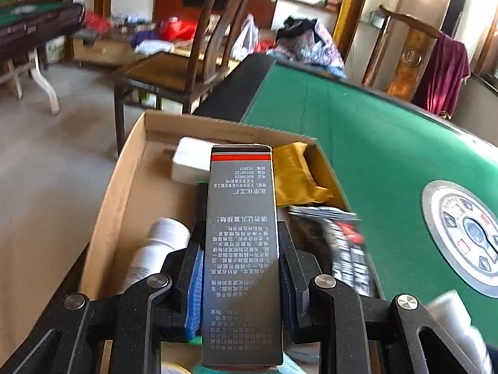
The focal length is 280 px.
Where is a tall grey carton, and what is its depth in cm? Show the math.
Pixel: (240, 231)
Endpoints: (204, 257), (279, 255)
Size in pixels = sqrt((279 - 204)^2 + (257 - 255)^2) = 75 px
True size ≈ 2.6 cm
Distance from the camera = focal length * true size / size in pixels = 280 * 2.6 / 75 = 9.7 cm
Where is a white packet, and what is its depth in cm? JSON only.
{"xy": [191, 161], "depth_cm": 25.0}
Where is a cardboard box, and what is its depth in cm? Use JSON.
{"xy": [135, 159], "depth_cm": 25.5}
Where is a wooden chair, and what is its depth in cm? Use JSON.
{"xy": [197, 51], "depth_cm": 89.7}
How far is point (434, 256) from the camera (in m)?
0.257
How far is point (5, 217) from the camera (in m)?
0.930
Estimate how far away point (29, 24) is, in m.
0.938
